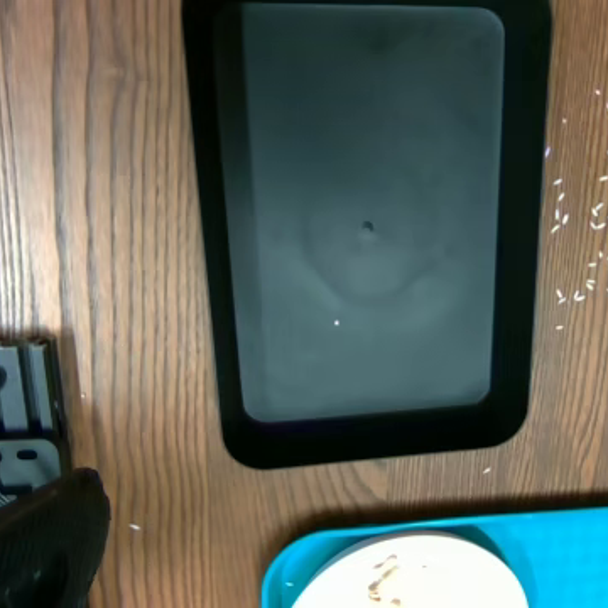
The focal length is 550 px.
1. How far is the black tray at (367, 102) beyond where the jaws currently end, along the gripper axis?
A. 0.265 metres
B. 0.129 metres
A
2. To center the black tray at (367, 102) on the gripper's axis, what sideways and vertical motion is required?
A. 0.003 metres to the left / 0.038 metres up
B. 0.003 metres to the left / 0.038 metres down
A
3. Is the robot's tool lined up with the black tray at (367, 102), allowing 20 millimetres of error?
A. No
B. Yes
A
